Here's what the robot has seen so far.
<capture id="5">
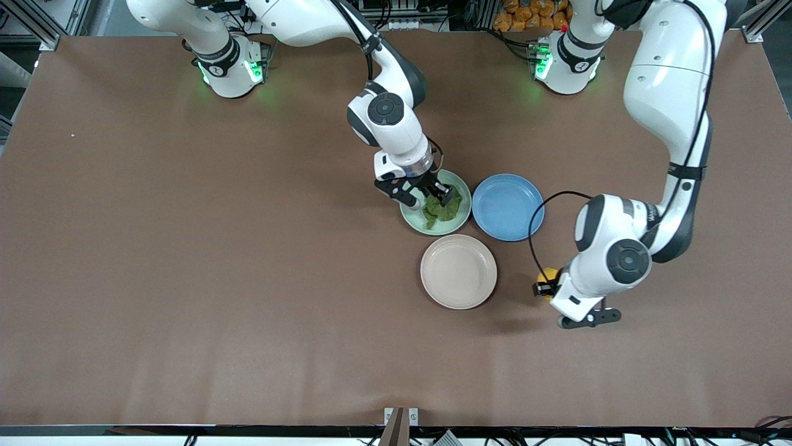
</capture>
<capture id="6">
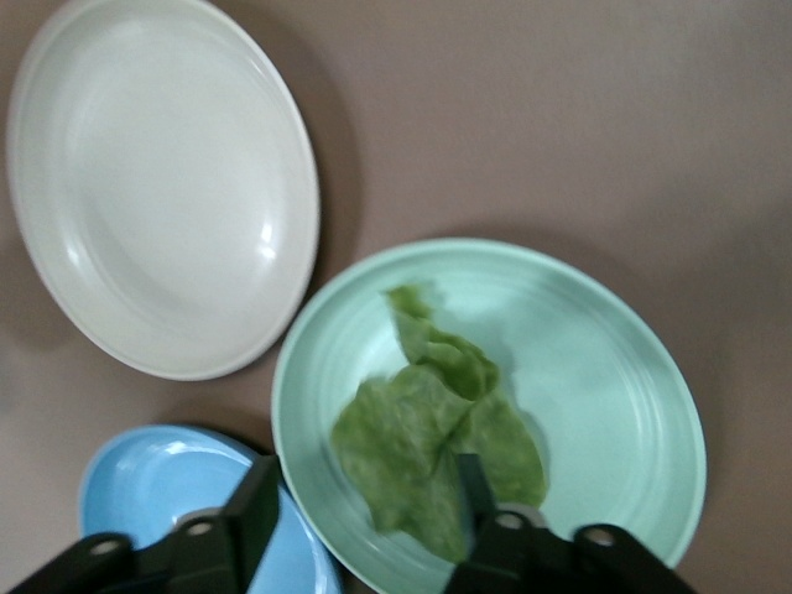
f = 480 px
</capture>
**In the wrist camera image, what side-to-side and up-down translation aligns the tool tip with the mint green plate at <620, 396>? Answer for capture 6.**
Just 0.109 m to the right and 0.011 m up.

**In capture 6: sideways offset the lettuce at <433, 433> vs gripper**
Estimate: 0.027 m to the right.

